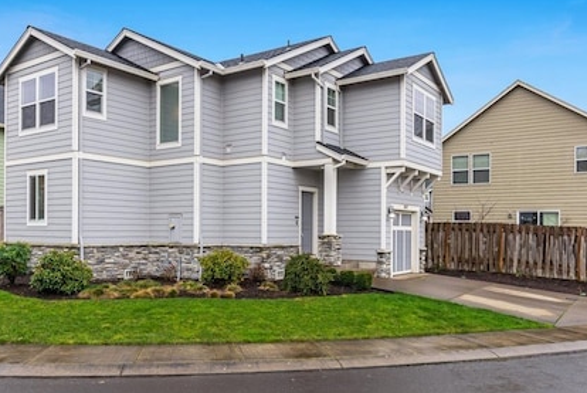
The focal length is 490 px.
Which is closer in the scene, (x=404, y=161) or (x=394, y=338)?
(x=394, y=338)

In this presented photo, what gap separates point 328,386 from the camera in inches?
235

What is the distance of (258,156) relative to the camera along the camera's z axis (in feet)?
48.8

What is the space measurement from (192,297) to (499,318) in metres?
6.84

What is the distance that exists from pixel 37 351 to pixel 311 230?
34.1 feet

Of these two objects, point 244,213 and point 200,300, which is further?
point 244,213

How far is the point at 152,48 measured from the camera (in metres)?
16.2

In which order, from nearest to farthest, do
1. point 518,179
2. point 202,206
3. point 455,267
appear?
point 202,206
point 455,267
point 518,179

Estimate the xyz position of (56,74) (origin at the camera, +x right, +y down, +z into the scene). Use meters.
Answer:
(-7.09, -3.62, 14.57)

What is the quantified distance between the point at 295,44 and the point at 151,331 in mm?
11959

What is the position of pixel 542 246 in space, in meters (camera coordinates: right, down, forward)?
(8.60, 1.73, 17.00)

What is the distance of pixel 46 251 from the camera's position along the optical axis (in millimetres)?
14136

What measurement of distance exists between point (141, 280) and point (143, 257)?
120 centimetres

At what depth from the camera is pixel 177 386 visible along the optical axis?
19.1ft

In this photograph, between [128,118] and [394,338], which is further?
[128,118]

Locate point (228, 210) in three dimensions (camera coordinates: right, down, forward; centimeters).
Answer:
(-205, 46, 1534)

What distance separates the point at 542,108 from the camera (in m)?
24.6

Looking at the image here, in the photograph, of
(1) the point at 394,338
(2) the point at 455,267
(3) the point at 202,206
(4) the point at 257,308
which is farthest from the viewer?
(2) the point at 455,267

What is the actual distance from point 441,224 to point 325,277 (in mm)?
8656

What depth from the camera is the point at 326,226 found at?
15.4 metres

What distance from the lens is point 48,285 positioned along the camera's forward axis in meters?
11.0

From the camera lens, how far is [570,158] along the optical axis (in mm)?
23707

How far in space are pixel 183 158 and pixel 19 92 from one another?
5.82m
